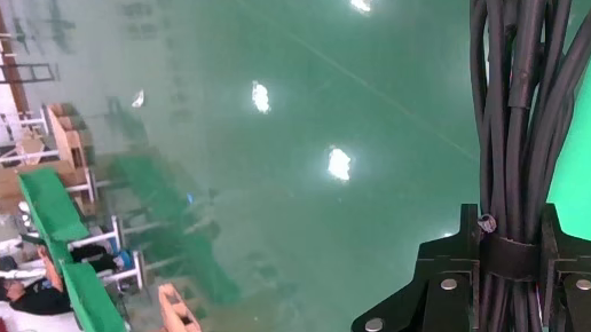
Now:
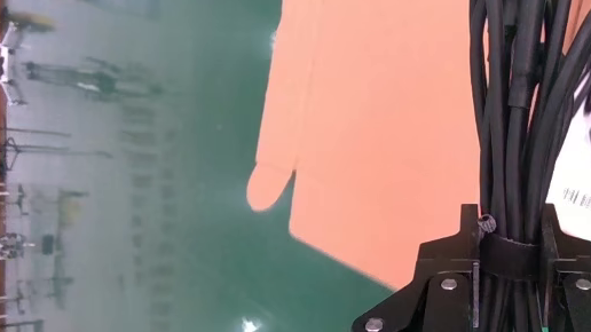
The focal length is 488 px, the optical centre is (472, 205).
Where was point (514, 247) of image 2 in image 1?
moved
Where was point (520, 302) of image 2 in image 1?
moved
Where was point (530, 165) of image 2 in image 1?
moved
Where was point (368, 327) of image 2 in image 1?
on the gripper
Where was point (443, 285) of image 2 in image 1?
on the gripper
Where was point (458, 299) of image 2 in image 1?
on the gripper
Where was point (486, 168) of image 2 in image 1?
on the gripper
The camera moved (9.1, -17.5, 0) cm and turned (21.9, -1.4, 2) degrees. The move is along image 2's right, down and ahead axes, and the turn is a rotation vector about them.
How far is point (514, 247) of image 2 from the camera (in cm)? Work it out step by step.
Same point in image 1: it moved, so can't triangulate
Estimated depth ≈ 14.7 cm
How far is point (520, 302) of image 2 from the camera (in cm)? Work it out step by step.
Same point in image 1: it moved, so can't triangulate
Estimated depth ≈ 14.9 cm
